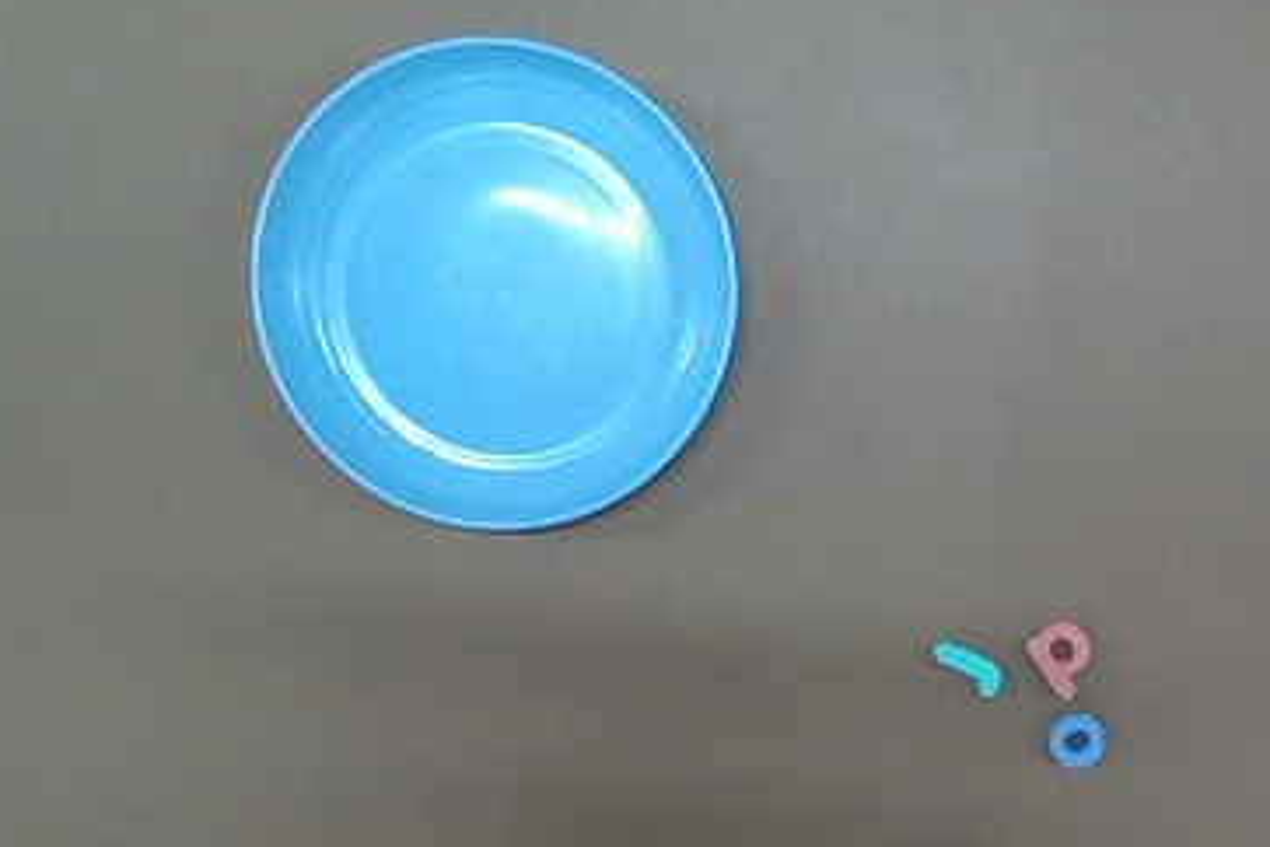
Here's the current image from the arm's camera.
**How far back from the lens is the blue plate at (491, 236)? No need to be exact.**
Somewhere near 57 cm.

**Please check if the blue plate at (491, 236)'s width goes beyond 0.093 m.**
Yes

